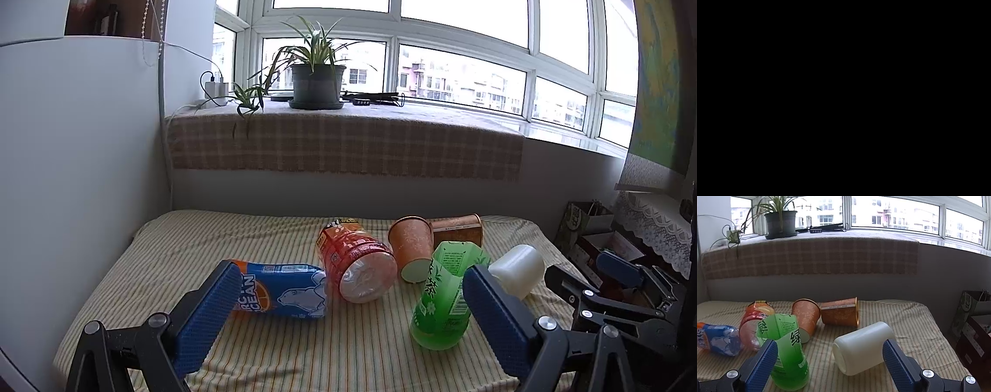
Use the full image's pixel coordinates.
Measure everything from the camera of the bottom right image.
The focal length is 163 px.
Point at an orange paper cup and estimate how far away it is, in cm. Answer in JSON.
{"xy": [805, 316], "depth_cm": 33.8}
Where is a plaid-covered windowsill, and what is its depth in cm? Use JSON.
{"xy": [809, 259], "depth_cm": 56.1}
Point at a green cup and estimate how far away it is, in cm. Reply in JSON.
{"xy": [787, 352], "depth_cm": 19.6}
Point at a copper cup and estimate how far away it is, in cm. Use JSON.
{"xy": [840, 312], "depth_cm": 36.6}
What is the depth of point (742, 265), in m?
0.577
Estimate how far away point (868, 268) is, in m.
0.562
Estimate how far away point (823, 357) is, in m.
0.302
